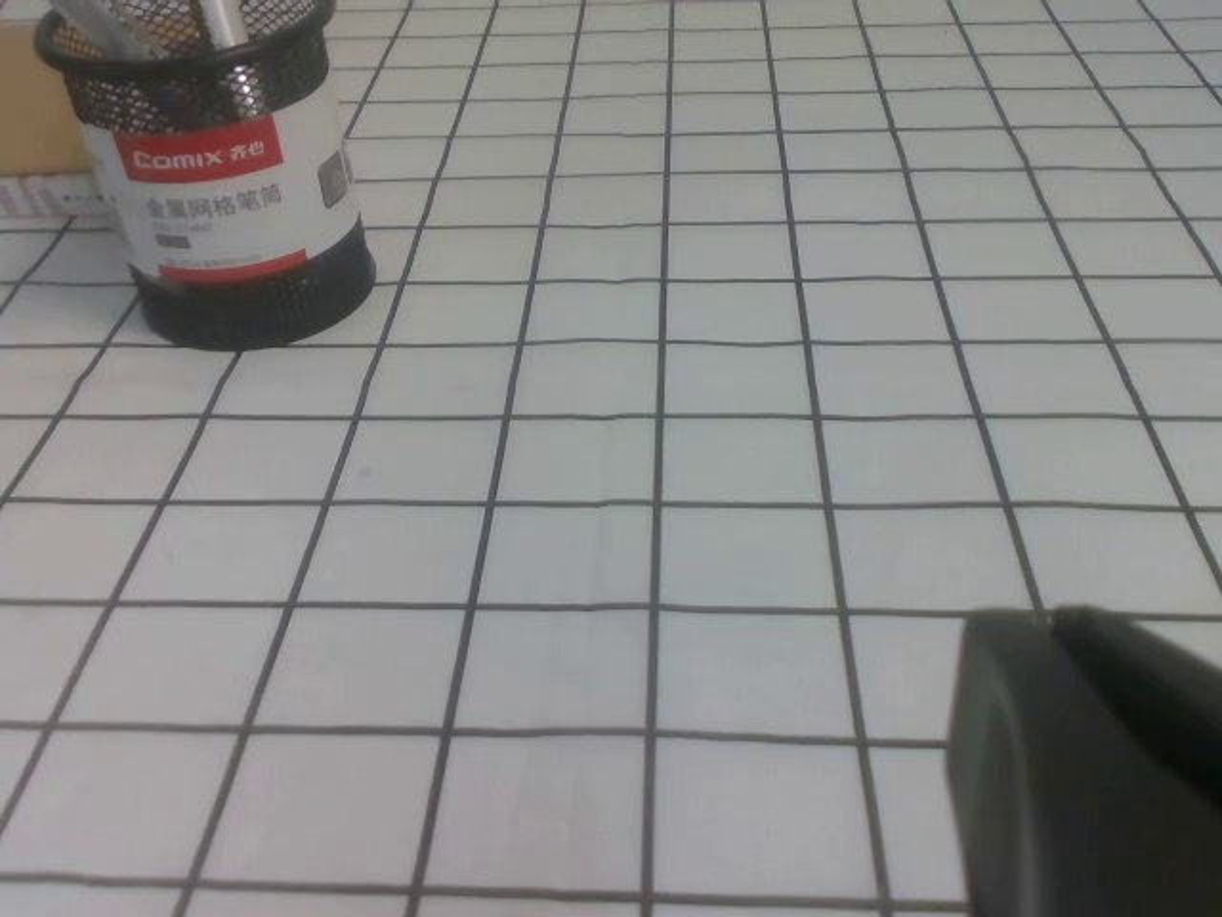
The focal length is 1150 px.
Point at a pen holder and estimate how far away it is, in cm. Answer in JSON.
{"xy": [226, 182], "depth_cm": 35.7}
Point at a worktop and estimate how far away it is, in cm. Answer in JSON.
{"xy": [764, 478], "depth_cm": 33.3}
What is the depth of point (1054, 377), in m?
0.36
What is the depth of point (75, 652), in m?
0.30
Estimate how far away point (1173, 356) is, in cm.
36.7
